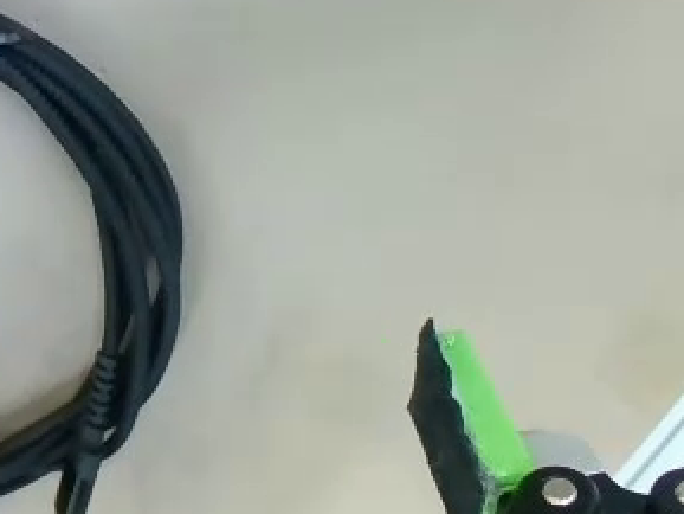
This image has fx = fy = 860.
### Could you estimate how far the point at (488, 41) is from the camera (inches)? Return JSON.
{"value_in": 8.7}

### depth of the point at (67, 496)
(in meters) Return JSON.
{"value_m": 0.214}

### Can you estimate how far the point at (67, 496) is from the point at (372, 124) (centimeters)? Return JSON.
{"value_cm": 12.7}

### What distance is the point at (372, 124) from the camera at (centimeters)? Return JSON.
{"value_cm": 22.0}

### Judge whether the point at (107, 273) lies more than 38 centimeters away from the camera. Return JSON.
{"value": false}

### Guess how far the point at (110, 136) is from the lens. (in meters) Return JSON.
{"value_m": 0.194}

